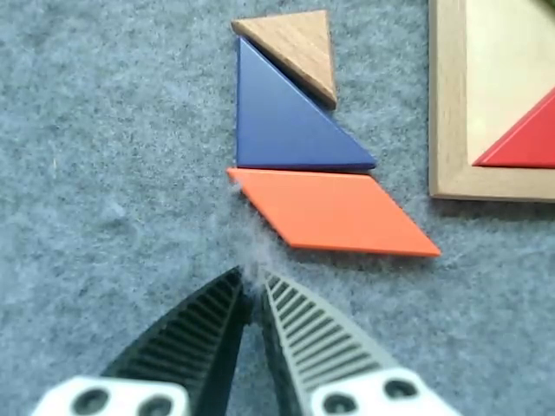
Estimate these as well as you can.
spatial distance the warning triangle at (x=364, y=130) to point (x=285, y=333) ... not found
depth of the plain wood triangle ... 13.3 cm
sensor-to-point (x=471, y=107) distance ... 13.2 cm
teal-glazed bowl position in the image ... no teal-glazed bowl in view
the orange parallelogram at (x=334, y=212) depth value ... 12.5 cm
